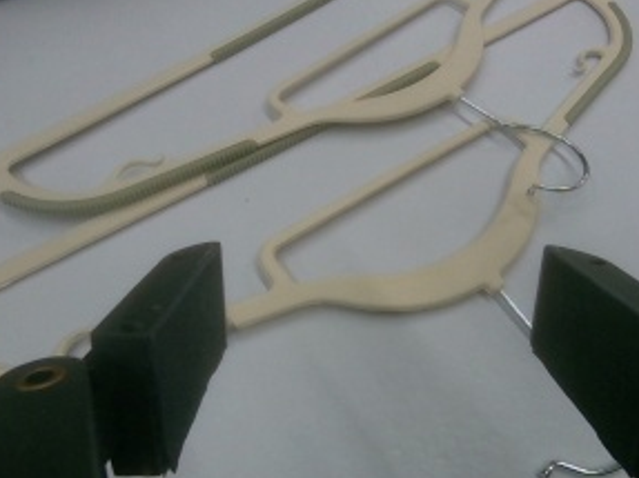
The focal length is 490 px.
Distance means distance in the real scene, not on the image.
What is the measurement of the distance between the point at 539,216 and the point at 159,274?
195 millimetres

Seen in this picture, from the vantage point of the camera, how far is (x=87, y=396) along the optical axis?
63mm

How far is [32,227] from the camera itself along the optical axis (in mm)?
229

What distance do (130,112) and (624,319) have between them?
0.254 metres

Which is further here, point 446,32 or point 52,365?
point 446,32

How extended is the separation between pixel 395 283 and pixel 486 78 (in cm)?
14.5

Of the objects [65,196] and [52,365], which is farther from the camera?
[65,196]

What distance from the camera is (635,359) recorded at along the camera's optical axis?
7.1 centimetres

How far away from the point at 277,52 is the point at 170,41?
66 millimetres

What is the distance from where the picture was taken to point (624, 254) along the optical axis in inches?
8.50

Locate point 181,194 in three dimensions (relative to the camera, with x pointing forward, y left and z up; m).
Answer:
(0.235, 0.066, 0.021)

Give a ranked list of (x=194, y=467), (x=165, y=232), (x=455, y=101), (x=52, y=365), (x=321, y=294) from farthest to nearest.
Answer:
1. (x=455, y=101)
2. (x=165, y=232)
3. (x=321, y=294)
4. (x=194, y=467)
5. (x=52, y=365)

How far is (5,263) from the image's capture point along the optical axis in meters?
0.219

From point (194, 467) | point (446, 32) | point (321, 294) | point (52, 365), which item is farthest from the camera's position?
point (446, 32)

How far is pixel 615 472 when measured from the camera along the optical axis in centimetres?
17.1

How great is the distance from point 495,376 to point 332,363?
2.55 inches

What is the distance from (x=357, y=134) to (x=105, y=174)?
128 millimetres

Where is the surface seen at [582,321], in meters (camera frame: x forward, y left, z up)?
(0.084, -0.047, -0.015)

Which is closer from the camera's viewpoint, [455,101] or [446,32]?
[455,101]

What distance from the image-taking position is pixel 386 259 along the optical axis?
0.217 m

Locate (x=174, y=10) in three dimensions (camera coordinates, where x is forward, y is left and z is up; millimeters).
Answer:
(310, 92, 146)

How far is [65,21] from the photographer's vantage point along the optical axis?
0.306 m

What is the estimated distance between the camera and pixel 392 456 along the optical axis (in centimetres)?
17.6
